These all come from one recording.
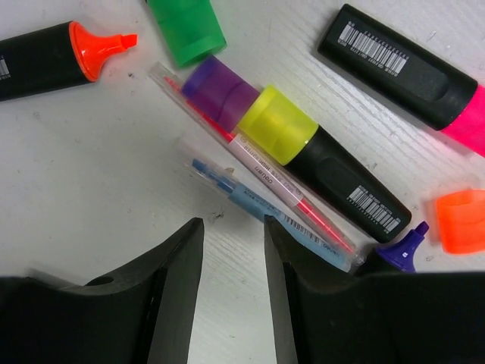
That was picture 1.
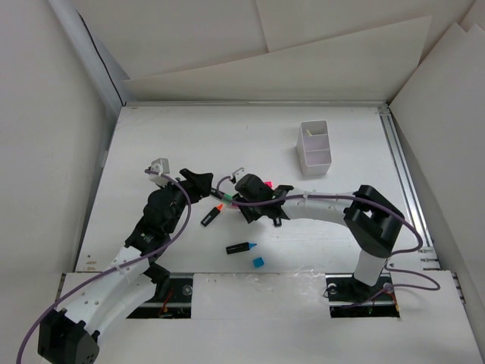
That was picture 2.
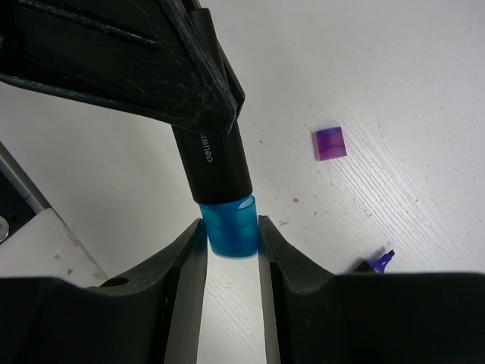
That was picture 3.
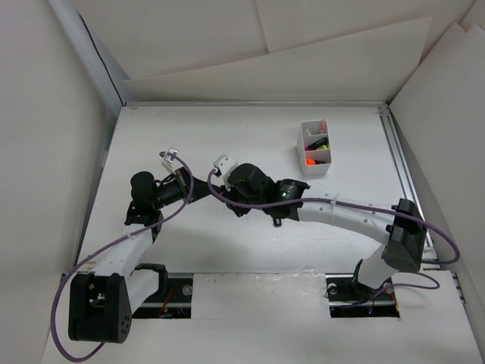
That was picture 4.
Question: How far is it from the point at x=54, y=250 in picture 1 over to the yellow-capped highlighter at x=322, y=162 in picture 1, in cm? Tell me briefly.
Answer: About 16.3 centimeters, straight-line.

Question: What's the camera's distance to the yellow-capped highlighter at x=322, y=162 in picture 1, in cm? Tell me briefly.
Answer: The depth is 14.6 centimeters.

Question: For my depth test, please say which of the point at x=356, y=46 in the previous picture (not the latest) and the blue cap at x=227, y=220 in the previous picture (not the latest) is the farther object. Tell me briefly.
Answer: The point at x=356, y=46 in the previous picture (not the latest) sits farther back.

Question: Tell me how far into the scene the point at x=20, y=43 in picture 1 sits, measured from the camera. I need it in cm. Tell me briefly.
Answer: Around 13.7 centimeters.

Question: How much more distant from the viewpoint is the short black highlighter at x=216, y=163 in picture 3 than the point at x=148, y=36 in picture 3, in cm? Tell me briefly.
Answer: The gap is 2.9 centimeters.

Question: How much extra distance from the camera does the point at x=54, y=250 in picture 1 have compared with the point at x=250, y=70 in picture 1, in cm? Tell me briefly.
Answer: 2.8 centimeters behind.

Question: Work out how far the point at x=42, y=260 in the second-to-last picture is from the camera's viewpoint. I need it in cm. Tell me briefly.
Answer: It's roughly 31.1 centimeters from the lens.

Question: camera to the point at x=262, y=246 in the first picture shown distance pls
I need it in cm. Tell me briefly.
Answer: The camera is 17.5 centimeters from the point at x=262, y=246 in the first picture shown.

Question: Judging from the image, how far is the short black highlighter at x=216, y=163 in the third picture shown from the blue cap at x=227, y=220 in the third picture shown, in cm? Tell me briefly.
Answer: Approximately 2.7 centimeters.

